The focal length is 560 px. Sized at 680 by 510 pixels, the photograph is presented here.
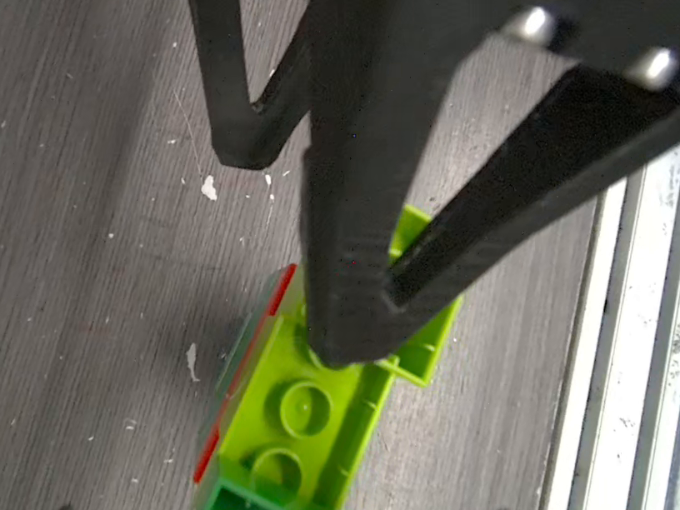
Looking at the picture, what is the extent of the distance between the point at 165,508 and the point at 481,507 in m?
0.146

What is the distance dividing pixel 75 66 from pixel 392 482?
0.234 metres

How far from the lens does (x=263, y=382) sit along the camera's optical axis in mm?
127

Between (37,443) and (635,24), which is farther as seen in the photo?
(37,443)

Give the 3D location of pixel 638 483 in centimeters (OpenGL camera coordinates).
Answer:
(14.0, -10.3, -29.4)

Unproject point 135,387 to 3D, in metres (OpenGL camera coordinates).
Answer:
(-0.092, -0.055, -0.241)

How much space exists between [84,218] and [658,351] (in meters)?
0.286

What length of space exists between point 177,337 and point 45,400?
2.44 inches

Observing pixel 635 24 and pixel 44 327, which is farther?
pixel 44 327

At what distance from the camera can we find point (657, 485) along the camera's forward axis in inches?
11.64

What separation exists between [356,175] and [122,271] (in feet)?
0.659

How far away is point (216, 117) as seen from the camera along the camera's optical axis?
0.140 metres

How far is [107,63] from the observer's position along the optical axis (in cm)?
25.0

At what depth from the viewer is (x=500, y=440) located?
0.921 ft

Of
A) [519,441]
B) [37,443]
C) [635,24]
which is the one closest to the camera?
[635,24]

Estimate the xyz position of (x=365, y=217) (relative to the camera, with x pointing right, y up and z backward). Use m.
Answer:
(0.003, 0.005, -0.078)

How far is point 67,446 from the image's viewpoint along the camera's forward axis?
231 millimetres

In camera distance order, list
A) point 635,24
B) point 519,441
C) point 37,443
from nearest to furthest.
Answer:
point 635,24 < point 37,443 < point 519,441

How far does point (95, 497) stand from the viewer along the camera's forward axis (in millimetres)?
233

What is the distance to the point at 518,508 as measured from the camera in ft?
0.918

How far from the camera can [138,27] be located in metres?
0.255

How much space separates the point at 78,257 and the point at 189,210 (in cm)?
5.4
